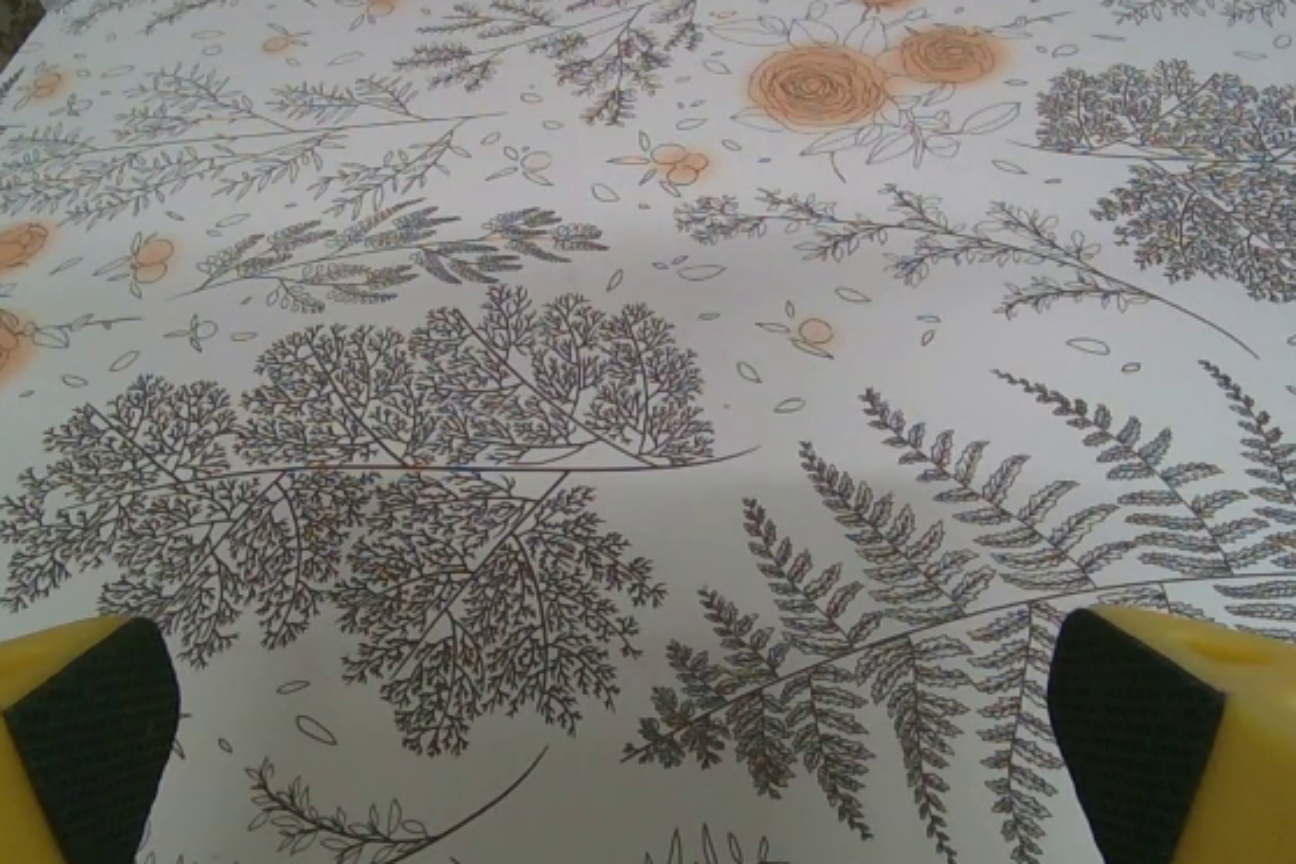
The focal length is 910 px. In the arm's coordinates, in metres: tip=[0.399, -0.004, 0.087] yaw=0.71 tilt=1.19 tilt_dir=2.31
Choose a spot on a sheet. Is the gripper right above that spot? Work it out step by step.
Sheet: at (612, 333)
Spot straight below the gripper: (644, 830)
Gap right in the picture ≈ -0.003 m
Gap up in the picture ≈ 0.104 m
Picture right, in the arm's axes = (cos(yaw), sin(yaw)) = (cos(0.71), sin(0.71)) = (0.758, 0.652)
Picture up, in the arm's axes = (-sin(yaw), cos(yaw)) = (-0.652, 0.758)
Move = gap right × picture right + gap up × picture up = -0.003 × (0.758, 0.652) + 0.104 × (-0.652, 0.758) = (-0.070, 0.077) m
New position = tip + move = (0.399, -0.004) + (-0.070, 0.077) = (0.329, 0.073) m
Distance to move = √((-0.070)² + 0.077²) = 0.104 m
Lined up (within 0.02 m)? 0.104 ≥ 0.02, so no
